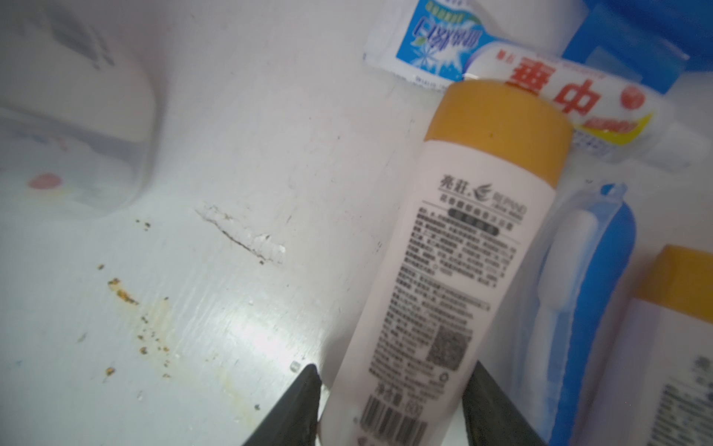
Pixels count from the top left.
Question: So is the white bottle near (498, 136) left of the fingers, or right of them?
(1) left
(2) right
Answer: (2)

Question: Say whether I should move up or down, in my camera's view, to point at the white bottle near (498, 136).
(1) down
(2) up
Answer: (2)

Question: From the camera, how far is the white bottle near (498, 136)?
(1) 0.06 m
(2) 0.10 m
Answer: (1)

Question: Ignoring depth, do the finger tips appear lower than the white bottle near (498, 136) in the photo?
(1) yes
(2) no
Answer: (1)

